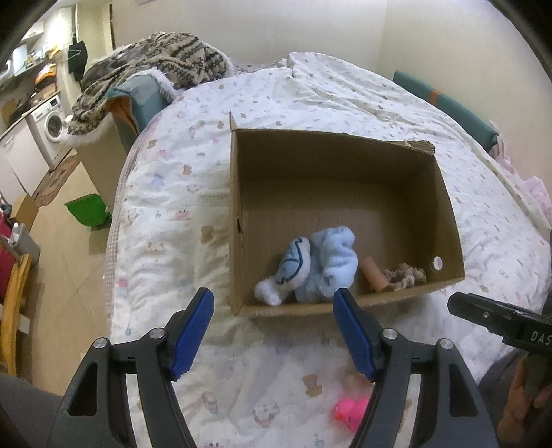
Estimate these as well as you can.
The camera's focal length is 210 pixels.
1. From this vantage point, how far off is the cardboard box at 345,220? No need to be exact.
30 cm
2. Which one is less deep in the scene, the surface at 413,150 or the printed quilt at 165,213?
the surface at 413,150
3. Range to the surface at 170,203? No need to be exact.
31 cm
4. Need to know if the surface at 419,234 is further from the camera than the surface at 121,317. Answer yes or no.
yes
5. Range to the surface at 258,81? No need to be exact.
75 cm
